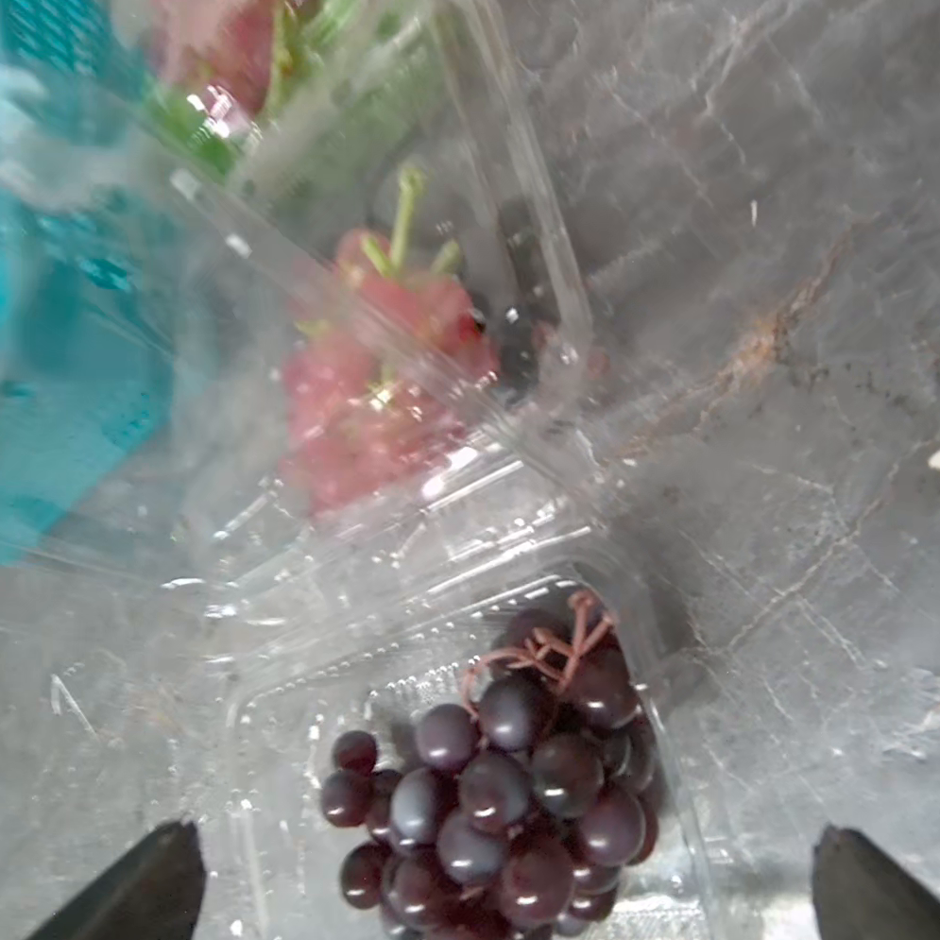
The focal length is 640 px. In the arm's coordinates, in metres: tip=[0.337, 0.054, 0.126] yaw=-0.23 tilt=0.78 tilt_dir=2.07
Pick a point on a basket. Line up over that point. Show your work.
Basket: pixel (699, 859)
Where the gripper would land: (732, 708)
Gap right in the image ≈ -0.011 m
Gap up in the image ≈ -0.043 m
Image right, in the arm's axes = (cos(yaw), sin(yaw)) = (cos(-0.23), sin(-0.23)) = (0.974, -0.228)
Image up, in the arm's axes = (-sin(yaw), cos(yaw)) = (0.228, 0.974)
Move = gap right · image right + gap up · image up = -0.011 · (0.974, -0.228) + (-0.043) · (0.228, 0.974) = (-0.021, -0.039) m
Goal = tip + move = (0.337, 0.054) + (-0.021, -0.039) = (0.316, 0.015) m
Length of the move = √((-0.021)² + (-0.039)²) = 0.044 m
Lined up already (within 0.02 m)? 0.044 ≥ 0.02, so no
